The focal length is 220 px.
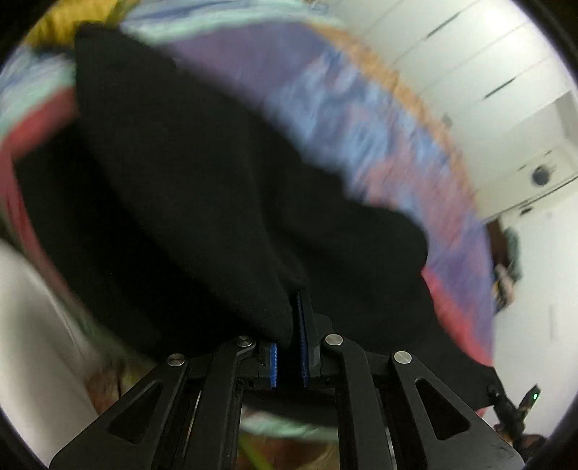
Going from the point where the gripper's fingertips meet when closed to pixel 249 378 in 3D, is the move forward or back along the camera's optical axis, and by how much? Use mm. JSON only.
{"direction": "back", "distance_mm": 72}

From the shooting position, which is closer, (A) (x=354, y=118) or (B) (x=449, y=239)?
(A) (x=354, y=118)

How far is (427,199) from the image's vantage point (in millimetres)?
456

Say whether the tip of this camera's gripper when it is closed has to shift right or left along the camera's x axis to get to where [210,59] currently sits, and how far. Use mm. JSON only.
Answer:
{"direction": "left", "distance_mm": 118}

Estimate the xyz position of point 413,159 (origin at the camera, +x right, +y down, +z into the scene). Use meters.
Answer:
(0.329, -0.206, 0.490)

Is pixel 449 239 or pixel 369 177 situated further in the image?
pixel 449 239

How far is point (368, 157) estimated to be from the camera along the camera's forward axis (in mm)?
363

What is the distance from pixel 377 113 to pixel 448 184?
0.392 metres

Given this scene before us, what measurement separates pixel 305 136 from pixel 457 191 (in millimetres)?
755

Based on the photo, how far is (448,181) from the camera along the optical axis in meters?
0.642

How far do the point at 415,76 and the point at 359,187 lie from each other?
215.9cm

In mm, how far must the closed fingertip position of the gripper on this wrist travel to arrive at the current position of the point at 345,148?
290

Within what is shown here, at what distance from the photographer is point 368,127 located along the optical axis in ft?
1.352

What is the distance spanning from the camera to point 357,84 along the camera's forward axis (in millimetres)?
491

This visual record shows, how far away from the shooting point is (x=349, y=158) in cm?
33.0

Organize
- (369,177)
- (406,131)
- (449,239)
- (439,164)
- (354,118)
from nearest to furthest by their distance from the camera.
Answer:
(369,177), (354,118), (449,239), (406,131), (439,164)

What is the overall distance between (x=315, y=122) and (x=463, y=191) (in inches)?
34.40

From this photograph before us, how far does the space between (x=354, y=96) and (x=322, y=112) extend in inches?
7.53

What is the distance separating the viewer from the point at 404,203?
379mm

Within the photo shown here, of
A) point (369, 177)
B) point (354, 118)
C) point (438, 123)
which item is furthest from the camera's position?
point (438, 123)

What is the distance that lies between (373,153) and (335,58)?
397mm

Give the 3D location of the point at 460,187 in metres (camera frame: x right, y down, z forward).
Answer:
(0.758, -0.223, 0.744)

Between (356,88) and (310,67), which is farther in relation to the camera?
(356,88)

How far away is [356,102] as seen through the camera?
430 millimetres

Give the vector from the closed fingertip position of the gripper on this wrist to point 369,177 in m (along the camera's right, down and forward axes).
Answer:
(0.136, -0.135, 0.210)

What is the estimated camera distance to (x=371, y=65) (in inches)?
28.41

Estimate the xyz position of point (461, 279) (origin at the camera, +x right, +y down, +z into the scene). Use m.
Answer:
(0.465, 0.108, 0.455)
